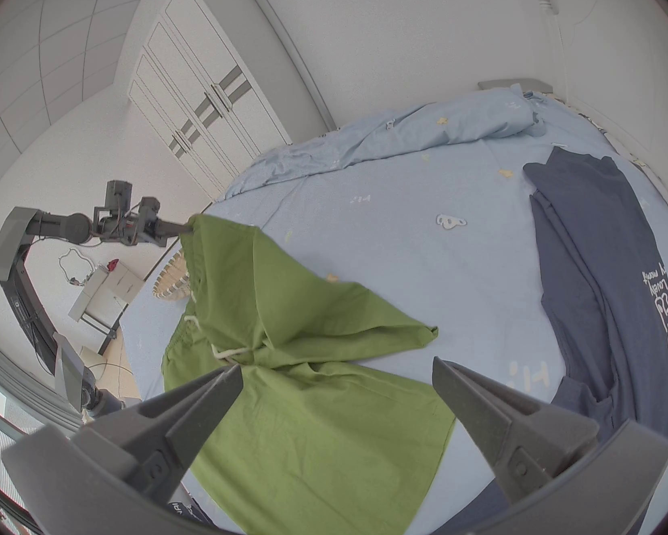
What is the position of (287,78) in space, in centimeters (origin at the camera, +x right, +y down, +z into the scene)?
(-33.2, -136.2, 116.7)

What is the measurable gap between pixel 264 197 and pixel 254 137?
905mm

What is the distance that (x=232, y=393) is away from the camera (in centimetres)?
7.6

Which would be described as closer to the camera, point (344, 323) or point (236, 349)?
point (344, 323)

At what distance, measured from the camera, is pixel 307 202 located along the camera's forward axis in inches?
23.62

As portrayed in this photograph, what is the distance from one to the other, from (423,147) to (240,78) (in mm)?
1289

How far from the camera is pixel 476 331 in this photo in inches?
8.14

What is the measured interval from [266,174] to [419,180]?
74.2 centimetres

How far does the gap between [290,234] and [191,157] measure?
2.11 meters

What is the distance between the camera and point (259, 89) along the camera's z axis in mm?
1008

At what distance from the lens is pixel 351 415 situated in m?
0.19

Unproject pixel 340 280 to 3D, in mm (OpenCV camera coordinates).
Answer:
(10, 22, 348)

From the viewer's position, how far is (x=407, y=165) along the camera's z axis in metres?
0.51

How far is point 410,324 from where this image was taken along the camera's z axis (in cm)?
23.0

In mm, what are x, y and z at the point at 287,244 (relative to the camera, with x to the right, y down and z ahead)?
(-112, -54, 492)

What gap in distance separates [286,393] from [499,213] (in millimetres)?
414

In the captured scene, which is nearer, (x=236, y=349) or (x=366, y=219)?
(x=236, y=349)

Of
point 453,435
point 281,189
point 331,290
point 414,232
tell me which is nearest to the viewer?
point 453,435

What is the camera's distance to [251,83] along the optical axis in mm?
983

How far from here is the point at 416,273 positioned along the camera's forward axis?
0.961 ft

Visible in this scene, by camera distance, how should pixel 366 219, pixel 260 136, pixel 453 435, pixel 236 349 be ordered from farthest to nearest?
pixel 260 136 > pixel 366 219 > pixel 236 349 > pixel 453 435

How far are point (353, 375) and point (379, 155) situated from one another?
60.8cm

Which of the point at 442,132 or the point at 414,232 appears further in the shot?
the point at 442,132
